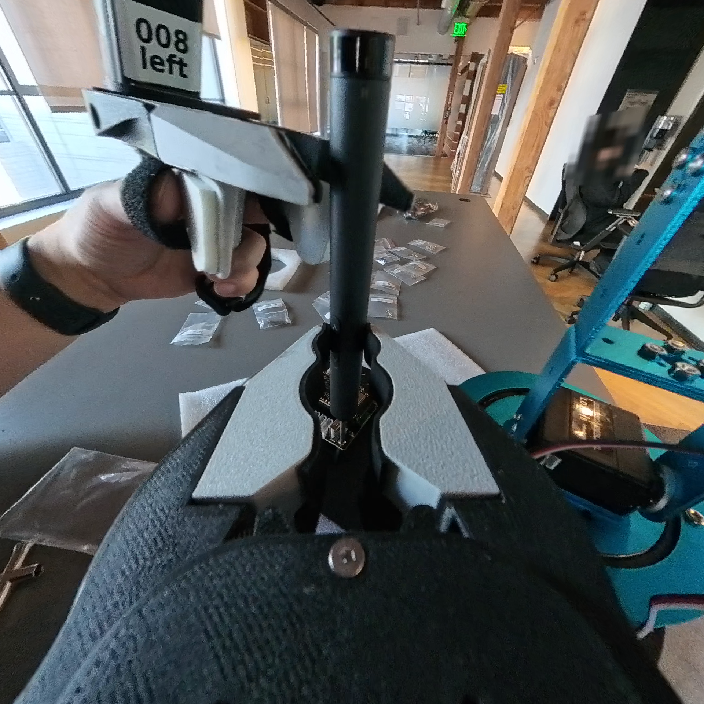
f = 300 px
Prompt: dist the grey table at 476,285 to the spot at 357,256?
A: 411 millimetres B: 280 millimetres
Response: A: 411 millimetres

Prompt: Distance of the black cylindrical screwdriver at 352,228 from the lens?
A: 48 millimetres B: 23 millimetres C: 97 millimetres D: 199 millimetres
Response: C: 97 millimetres

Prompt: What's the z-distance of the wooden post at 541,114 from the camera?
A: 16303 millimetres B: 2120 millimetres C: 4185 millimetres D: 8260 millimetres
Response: B: 2120 millimetres

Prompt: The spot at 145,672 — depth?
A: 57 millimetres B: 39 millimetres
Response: B: 39 millimetres

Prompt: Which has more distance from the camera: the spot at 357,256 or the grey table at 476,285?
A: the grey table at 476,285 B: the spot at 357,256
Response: A: the grey table at 476,285

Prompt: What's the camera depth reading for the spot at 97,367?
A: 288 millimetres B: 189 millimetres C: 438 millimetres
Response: A: 288 millimetres

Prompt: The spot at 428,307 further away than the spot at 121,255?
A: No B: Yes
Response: B: Yes

